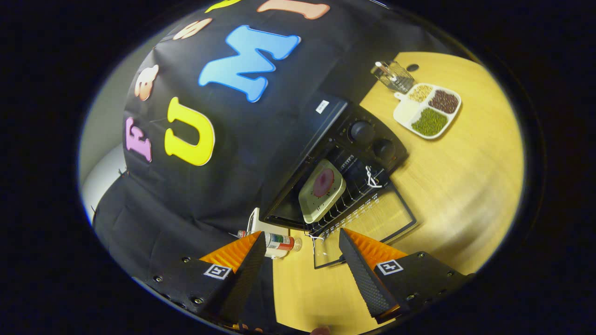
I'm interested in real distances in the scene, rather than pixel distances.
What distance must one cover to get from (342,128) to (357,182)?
0.458 feet

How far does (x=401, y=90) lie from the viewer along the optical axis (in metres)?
0.26

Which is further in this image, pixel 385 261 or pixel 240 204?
pixel 240 204

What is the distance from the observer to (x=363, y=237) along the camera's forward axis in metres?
0.11

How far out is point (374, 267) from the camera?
0.224 ft

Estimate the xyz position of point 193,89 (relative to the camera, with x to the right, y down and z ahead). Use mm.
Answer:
(-398, -348, 373)

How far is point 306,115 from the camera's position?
322 millimetres

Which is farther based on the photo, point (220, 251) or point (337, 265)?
point (337, 265)

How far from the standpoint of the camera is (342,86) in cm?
41.8

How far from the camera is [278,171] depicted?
32.5cm

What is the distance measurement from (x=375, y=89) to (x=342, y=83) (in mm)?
130

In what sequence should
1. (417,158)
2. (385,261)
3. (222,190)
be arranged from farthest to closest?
(222,190) → (417,158) → (385,261)

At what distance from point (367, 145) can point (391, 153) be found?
0.155 feet

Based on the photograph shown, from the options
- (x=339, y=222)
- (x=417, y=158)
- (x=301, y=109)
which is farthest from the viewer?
(x=301, y=109)

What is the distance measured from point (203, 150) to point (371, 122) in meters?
0.62

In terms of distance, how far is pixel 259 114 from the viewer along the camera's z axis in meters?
0.48

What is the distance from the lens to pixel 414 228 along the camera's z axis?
177 millimetres

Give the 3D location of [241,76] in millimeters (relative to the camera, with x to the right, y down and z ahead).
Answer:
(-192, -358, 374)

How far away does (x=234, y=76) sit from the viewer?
37.2cm

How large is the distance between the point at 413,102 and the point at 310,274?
0.57 metres

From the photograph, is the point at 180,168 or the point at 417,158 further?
the point at 180,168

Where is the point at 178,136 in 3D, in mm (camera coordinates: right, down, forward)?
(-538, -173, 485)

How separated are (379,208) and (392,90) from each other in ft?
1.17
